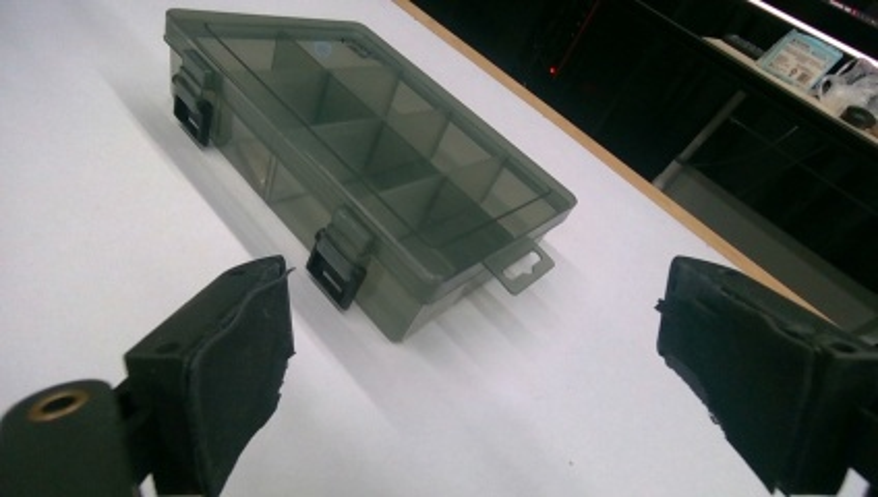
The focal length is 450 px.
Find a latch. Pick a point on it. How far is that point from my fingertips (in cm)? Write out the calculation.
Where the fingertips would meet: pixel (473, 275), depth ≈ 11.2 cm
Latch: pixel (193, 77), depth ≈ 21.2 cm
Forward = object depth - fingertip depth = 21.2 - 11.2 = 10.0 cm
Right of the fingertips ≈ -12.5 cm
Down from the fingertips ≈ -8.8 cm
Straight-line distance = sqrt(forward^2 + right^2 + down^2) = sqrt(10.0^2 + (-12.5)^2 + (-8.8)^2) = 18.3 cm
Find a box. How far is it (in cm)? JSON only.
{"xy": [392, 160], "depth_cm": 24.4}
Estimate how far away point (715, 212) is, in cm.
157.3
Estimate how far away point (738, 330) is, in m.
0.075
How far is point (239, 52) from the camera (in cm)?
26.0
